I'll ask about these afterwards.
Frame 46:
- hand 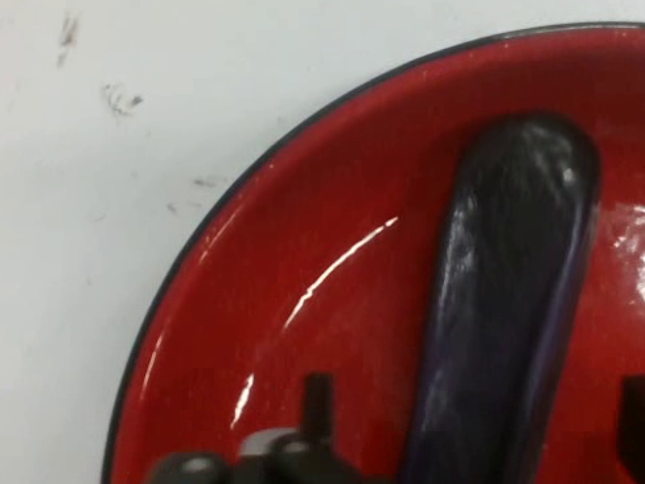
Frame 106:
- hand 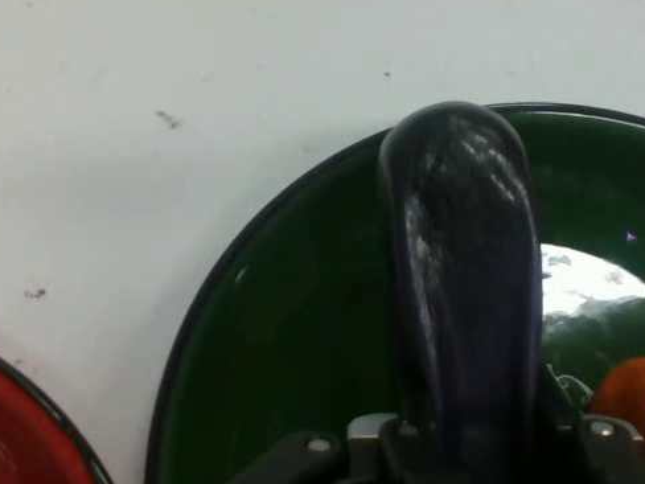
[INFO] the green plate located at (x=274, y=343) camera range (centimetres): 25
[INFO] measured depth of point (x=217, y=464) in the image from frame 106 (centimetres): 23
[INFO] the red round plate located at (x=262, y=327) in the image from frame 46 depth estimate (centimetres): 24
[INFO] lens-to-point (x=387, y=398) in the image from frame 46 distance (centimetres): 23
